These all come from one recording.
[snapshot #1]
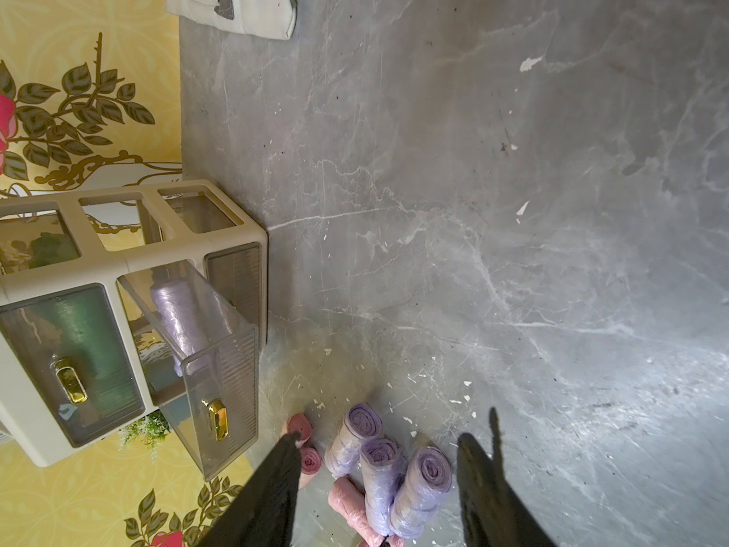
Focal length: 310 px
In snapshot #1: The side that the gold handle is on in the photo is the left.
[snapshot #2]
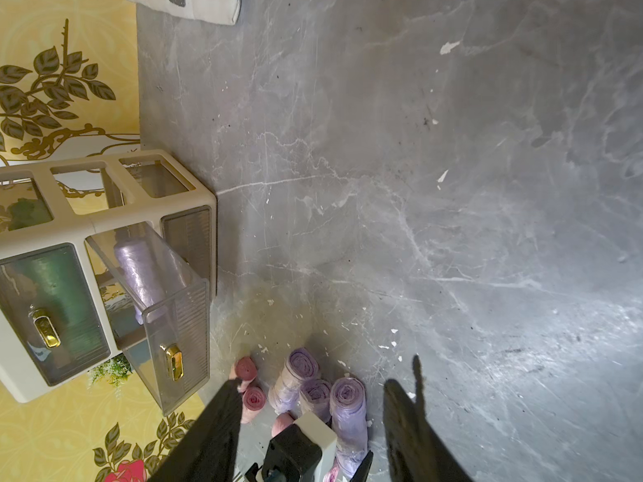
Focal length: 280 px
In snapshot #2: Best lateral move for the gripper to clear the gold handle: right.
